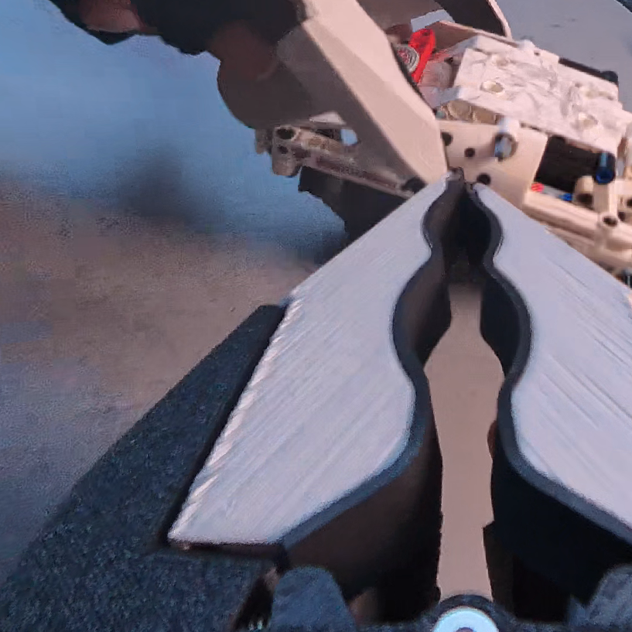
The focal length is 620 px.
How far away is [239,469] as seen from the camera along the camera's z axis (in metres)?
0.077

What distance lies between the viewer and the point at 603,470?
0.067 metres

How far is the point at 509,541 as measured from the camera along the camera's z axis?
80 millimetres

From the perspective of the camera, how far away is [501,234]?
0.108 m

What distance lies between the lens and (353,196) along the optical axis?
0.211 metres

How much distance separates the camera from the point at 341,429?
3.10 inches
